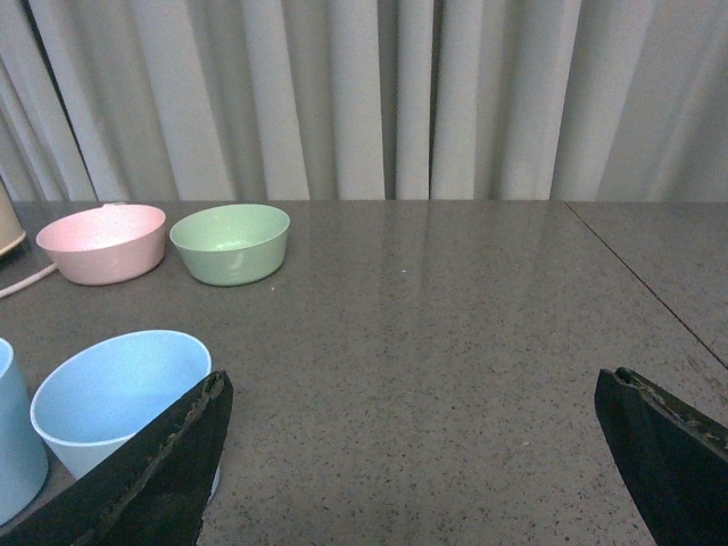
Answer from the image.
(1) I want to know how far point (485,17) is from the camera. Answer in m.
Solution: 0.548 metres.
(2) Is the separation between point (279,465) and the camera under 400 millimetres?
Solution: Yes.
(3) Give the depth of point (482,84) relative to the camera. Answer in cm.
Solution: 59.5 centimetres.
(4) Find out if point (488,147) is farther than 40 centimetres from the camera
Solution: Yes.
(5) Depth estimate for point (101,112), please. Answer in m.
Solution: 0.617 metres.
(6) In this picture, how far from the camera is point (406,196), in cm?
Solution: 66.9 centimetres.
